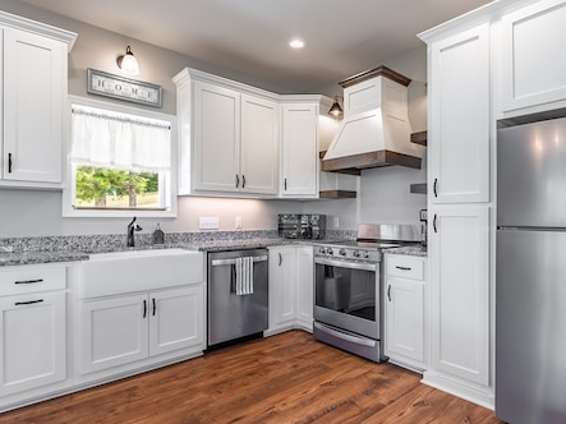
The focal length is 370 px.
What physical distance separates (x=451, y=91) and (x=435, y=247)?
1.09 metres

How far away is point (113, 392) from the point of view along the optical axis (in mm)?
2611

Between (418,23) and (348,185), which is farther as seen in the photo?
(348,185)

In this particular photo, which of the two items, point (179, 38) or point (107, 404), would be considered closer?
point (107, 404)

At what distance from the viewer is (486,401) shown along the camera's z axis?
7.25ft

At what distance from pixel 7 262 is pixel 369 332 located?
258 cm

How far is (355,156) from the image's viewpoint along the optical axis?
3369 millimetres

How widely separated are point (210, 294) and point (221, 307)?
169mm

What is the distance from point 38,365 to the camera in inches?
97.4

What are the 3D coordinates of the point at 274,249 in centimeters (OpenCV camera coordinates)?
(-8, 38, 370)

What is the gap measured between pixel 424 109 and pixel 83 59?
3.05 m

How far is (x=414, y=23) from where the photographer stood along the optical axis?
3.10 m

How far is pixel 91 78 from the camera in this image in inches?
129

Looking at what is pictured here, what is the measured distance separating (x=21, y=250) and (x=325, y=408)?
2.51 metres

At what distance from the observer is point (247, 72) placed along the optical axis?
4.29 meters

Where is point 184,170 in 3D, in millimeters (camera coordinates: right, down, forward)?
(-920, -392, 3591)

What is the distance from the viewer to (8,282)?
240cm

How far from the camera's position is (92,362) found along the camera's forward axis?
105 inches

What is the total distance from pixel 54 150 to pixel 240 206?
6.13 ft

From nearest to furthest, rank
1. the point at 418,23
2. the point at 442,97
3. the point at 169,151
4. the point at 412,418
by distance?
1. the point at 412,418
2. the point at 442,97
3. the point at 418,23
4. the point at 169,151

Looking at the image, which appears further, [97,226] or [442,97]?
[97,226]

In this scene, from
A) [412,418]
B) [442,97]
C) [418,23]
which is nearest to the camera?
[412,418]

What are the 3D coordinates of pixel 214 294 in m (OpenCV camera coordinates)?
(-0.60, 0.73, 3.28)
